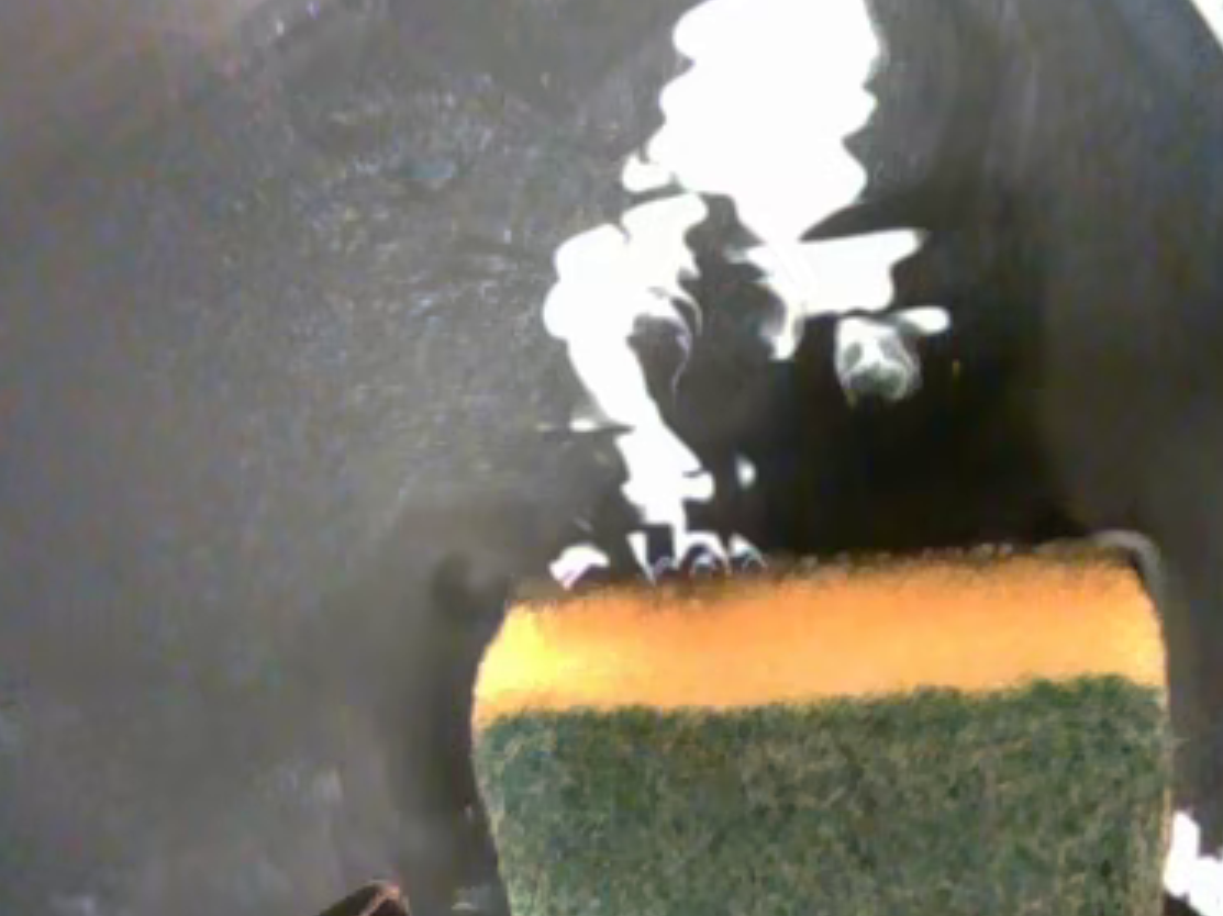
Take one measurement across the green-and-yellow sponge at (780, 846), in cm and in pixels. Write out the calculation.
Physical size ≈ 5.2 cm
Edge pixels: (496, 846), (1165, 846)
Size in the image = 1165 − 496 = 669 px
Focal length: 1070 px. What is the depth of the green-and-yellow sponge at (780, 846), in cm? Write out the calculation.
Distance = focal length × physical size ÷ size in the image = 1070 × 5.2 ÷ 669 = 8.3 cm
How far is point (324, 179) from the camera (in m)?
0.10
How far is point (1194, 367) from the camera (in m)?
0.10
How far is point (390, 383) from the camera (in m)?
0.10
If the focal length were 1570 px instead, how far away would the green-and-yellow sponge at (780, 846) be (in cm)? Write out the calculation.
Distance = focal length × physical size ÷ size in the image = 1570 × 5.2 ÷ 669 = 12.2 cm
